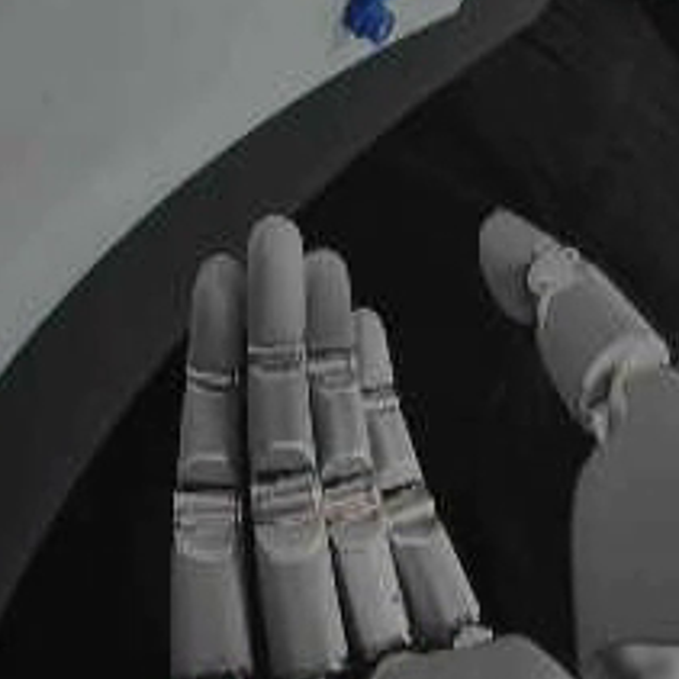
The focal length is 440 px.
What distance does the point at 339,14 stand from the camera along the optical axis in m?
0.20

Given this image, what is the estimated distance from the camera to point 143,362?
267 mm

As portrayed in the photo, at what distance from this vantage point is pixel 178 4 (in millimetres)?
126

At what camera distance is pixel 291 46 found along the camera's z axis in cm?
19.1

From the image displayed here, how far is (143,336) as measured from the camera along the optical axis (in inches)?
10.03

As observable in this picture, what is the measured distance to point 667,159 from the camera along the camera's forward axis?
1252mm

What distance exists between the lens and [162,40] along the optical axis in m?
0.13

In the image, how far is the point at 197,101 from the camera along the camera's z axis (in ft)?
0.54
